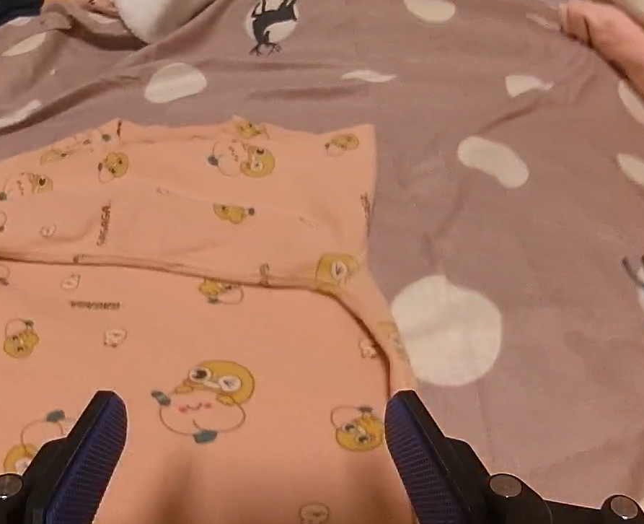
Q: Camera-to-mauve dotted blanket located at [586, 233] range? (in centimeters)
A: About 29.5 centimetres.
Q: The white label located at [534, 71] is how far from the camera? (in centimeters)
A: No white label visible.
Q: The spot at [575, 40] — depth? (in centimeters)
A: About 48.0 centimetres.
Q: Between the spot at [50, 272] and the spot at [337, 442], which is nearer the lens?
A: The spot at [337, 442].
